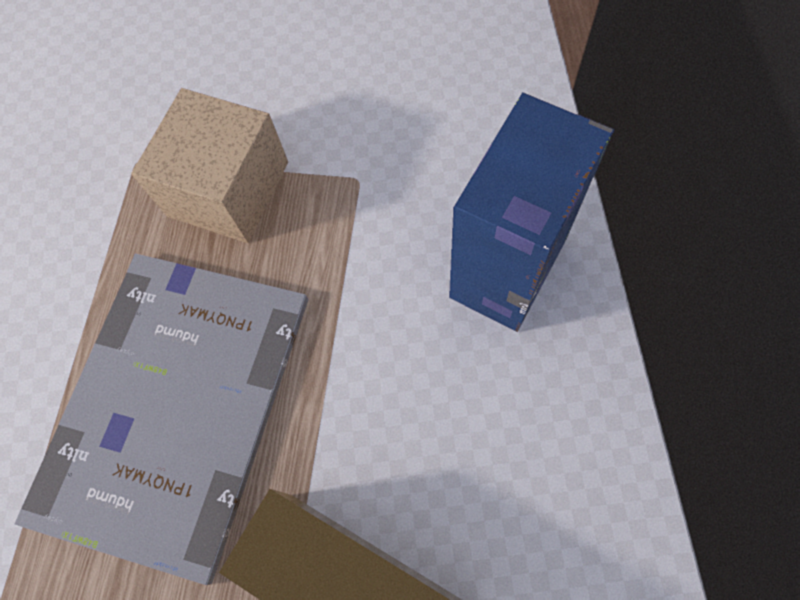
### Which sits closer to the camera, the book near 166,418 or the box near 521,207, in this frame? Reply in plain English.
The box is closer.

### Which sits closer to the camera, point 205,477 or point 73,261, in this frame? Reply in plain English.
Point 205,477 is closer.

### Which sits closer to the camera, point 783,222 or point 143,410, in this frame? Reply in plain English.
Point 143,410 is closer.

### Which sits closer to the camera, point 222,302 or point 361,566, in this frame? Reply in plain English.
Point 361,566 is closer.

### what depth is point 606,304 at
Reply in plain English.
Point 606,304 sits about 53.1 cm away.

